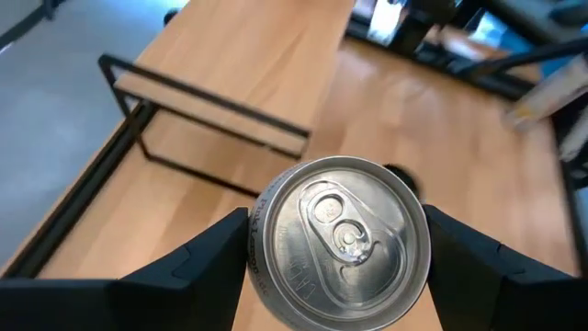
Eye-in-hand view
Question: how far is the can located at x=340, y=244 away from the gripper tips
Answer: 1.7 cm

